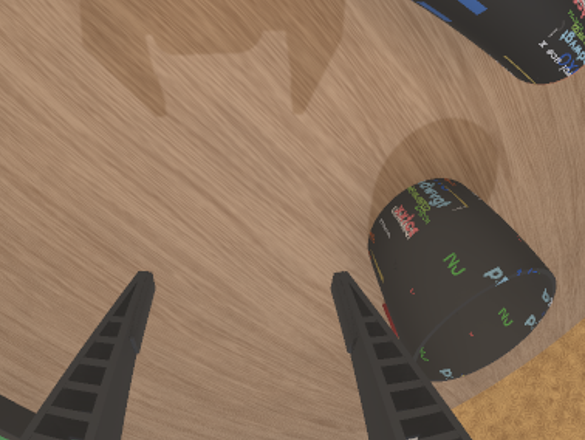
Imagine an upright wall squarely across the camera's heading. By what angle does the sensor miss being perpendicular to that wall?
36 deg
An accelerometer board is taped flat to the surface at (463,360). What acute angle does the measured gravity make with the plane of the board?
0 deg
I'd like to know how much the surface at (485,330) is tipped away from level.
89 deg
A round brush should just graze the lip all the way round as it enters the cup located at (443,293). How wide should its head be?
93 mm
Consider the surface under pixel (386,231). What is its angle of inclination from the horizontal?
86 deg
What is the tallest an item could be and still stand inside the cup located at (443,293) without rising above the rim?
93 mm
